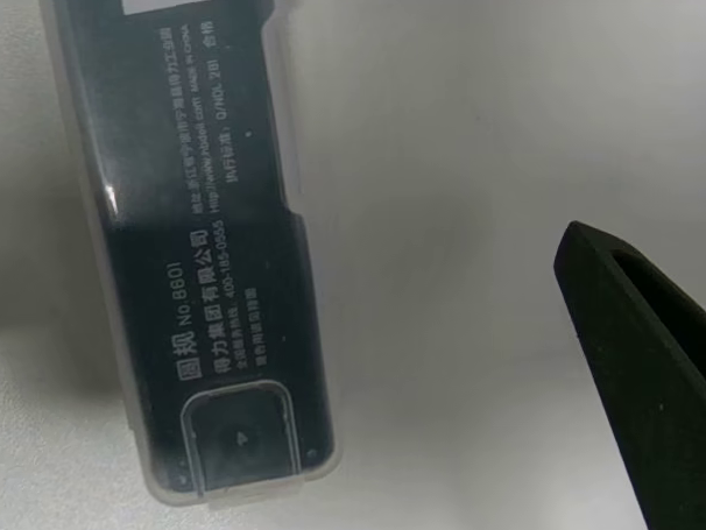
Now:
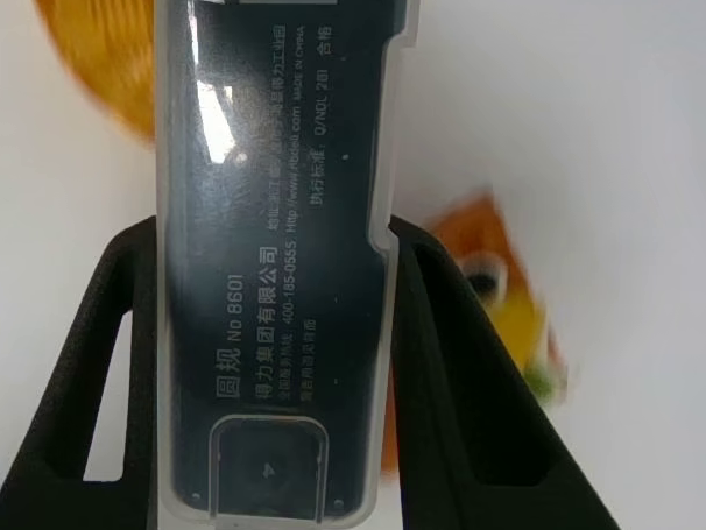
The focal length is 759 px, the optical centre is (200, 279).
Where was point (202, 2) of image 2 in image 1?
moved
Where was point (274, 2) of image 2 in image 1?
moved
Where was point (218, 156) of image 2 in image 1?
moved
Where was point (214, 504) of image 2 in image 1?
moved
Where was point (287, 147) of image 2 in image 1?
moved
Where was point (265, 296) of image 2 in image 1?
moved
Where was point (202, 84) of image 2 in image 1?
moved
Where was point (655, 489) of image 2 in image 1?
out of view
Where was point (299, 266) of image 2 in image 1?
moved
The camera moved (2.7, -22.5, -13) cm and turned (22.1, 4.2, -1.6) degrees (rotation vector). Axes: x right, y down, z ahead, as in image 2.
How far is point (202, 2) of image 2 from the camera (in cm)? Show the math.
Same point in image 1: it moved, so can't triangulate
Depth ≈ 9.8 cm
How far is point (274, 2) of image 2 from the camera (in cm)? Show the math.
Same point in image 1: it moved, so can't triangulate
Depth ≈ 9.7 cm
